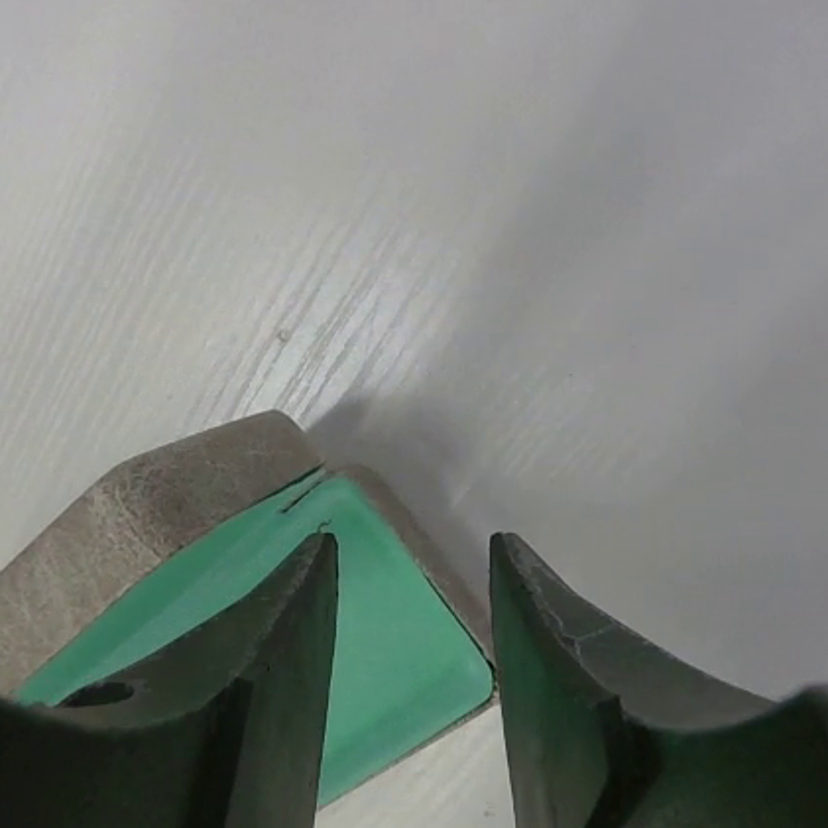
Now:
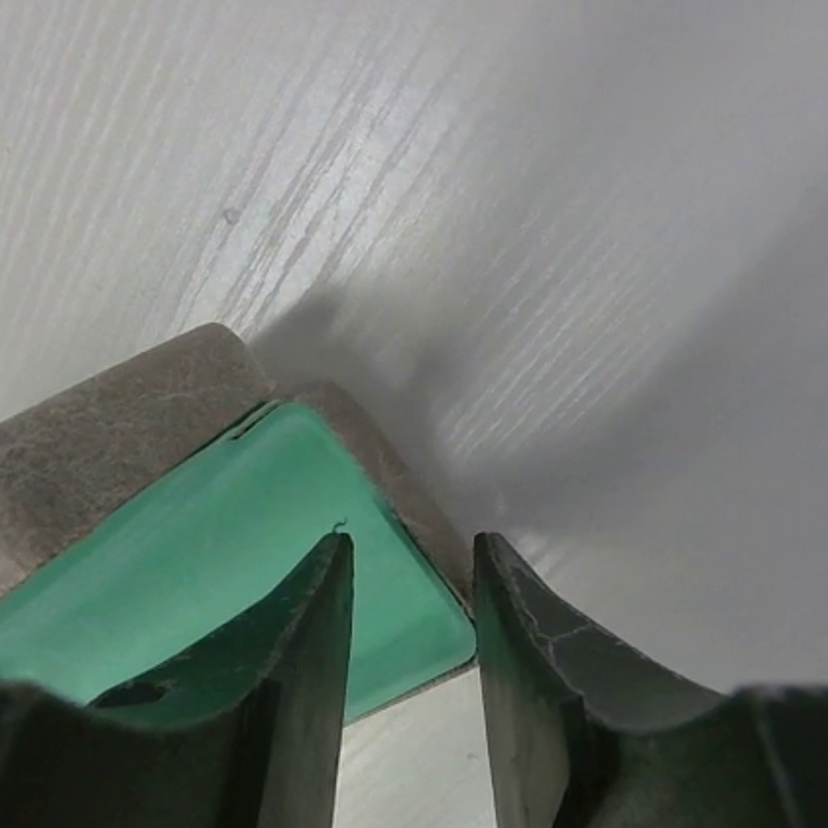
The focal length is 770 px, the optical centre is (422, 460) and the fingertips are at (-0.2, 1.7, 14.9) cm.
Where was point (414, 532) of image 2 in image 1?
[435, 584]
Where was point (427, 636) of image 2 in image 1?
[449, 685]
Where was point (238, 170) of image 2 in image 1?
[292, 300]
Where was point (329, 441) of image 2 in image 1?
[365, 509]
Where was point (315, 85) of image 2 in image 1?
[356, 236]
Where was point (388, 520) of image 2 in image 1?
[414, 574]
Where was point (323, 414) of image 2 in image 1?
[360, 486]
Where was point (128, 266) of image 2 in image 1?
[195, 378]
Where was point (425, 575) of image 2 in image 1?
[447, 623]
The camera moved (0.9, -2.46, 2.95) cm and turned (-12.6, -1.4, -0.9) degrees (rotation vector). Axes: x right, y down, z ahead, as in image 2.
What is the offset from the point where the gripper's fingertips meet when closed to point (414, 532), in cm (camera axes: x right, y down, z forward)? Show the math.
Same point in image 1: (435, 584)
Lens distortion: small
With the camera's turn undone = (435, 584) rotated by (12.6, 1.4, 0.9) degrees = (453, 414)
Parallax in y = 414 − 532 = -118 px
Pixels from centre = 414 − 460 = -46 px
Depth = (focal length × move down − pixels from centre × move ahead) / parallax = (770 × (-2.46) − (-46) × 2.95) / (-118) = (-1894.2 − (-135.7)) / (-118) = -1758.5 / (-118) = 14.9 cm
Right of the camera = (x − centre x) × depth / focal length = (414 − 422) × 14.9 / 770 = -0.2 cm
Down from the camera = (y − centre y) × depth / focal length = (532 − 460) × 14.9 / 770 = 1.4 cm
From the fingertips = (right, down, depth) − fingertips = (-0.2, 1.4, 14.9) − (-0.2, 1.7, 14.9) = (0.0, -0.3, 0.0) cm
Would closing now pinch that exact spot? yes
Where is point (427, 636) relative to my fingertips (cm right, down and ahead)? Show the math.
Same point in image 1: (449, 685)
Lens distortion: small
With the camera's turn undone = (449, 685) rotated by (12.6, 1.4, 0.9) degrees = (464, 510)
Parallax in y = 510 − 636 = -126 px
Pixels from centre = 510 − 460 = 50 px
Depth = (focal length × move down − pixels from centre × move ahead) / parallax = (770 × (-2.46) − 50 × 2.95) / (-126) = (-1894.2 − 147.5) / (-126) = -2041.7 / (-126) = 16.2 cm
Right of the camera = (x − centre x) × depth / focal length = (427 − 422) × 16.2 / 770 = 0.1 cm
Down from the camera = (y − centre y) × depth / focal length = (636 − 460) × 16.2 / 770 = 3.7 cm
From the fingertips = (right, down, depth) − fingertips = (0.1, 3.7, 16.2) − (-0.2, 1.7, 14.9) = (0.3, 2.0, 1.3) cm
Would closing now pinch that exact spot? no
